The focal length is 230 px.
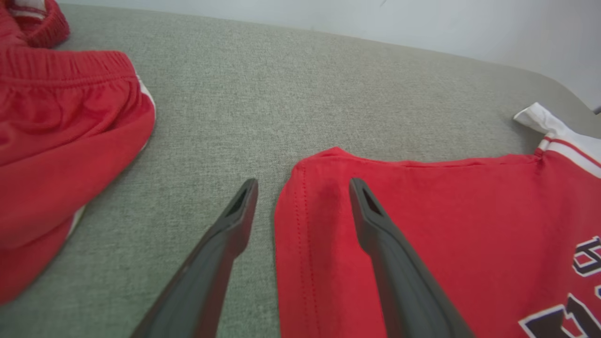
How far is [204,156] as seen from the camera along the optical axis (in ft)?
0.427

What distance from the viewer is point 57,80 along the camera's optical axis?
0.098 m

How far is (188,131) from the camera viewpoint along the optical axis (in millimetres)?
136

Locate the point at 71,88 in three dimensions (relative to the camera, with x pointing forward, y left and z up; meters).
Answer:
(0.101, 0.105, 0.033)

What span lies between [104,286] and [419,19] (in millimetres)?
571

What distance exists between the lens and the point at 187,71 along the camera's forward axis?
0.544ft

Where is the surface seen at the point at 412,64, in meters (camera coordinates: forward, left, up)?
(0.277, -0.137, 0.118)

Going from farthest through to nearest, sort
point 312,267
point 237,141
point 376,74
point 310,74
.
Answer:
point 376,74 > point 310,74 > point 237,141 > point 312,267

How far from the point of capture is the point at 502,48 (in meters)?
0.539

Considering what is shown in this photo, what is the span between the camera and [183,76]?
0.161 meters

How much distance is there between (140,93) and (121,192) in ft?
0.191

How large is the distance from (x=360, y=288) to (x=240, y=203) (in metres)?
0.072

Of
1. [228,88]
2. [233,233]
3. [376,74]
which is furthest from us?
[376,74]

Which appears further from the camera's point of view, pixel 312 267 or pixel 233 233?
pixel 312 267

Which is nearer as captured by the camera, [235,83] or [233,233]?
[233,233]

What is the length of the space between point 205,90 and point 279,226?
0.107 metres

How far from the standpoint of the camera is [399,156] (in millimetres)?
168

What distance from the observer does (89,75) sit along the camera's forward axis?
0.106 metres

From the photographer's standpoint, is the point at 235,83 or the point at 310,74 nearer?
the point at 235,83

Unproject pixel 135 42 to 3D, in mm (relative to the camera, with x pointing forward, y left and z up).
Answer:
(175, 128, 93)

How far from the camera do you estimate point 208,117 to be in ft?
0.477

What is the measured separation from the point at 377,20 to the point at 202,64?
0.381m

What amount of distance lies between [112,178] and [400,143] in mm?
180
